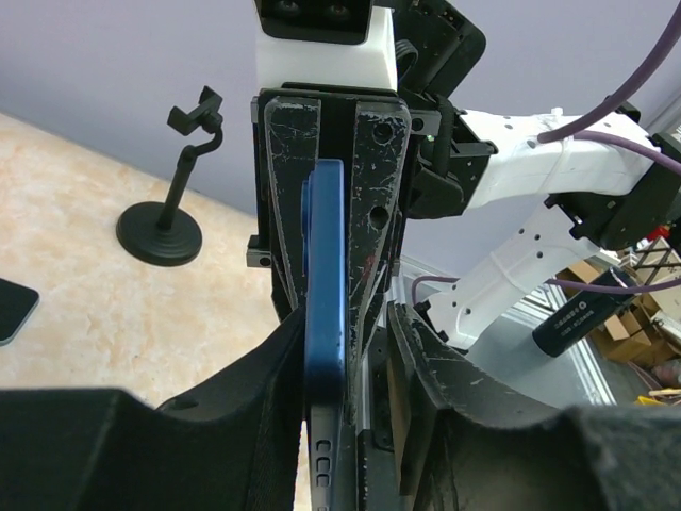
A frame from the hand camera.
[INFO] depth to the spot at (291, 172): 18.3 cm
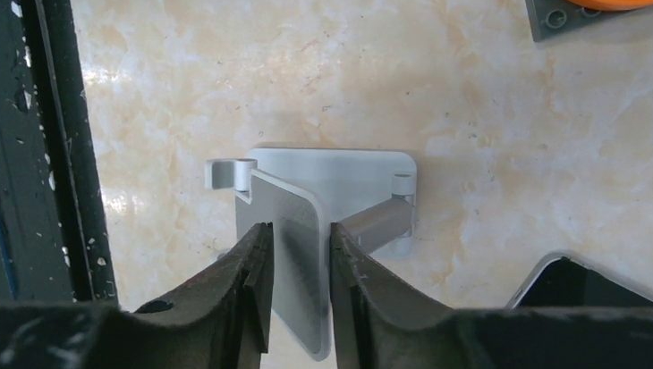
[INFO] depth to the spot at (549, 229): 23.4 cm
